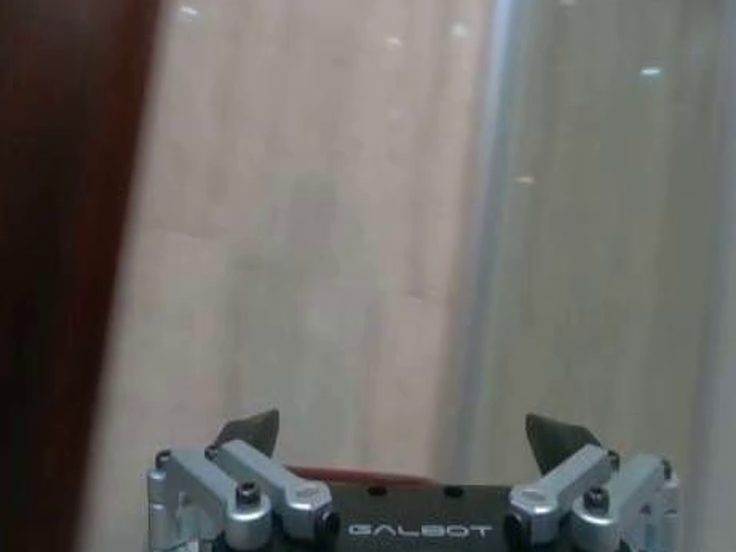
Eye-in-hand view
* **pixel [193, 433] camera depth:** 66.6 cm
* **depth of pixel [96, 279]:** 59.4 cm
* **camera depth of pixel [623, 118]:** 65.8 cm
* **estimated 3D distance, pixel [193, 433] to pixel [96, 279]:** 18.6 cm
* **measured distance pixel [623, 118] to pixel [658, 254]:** 15.3 cm
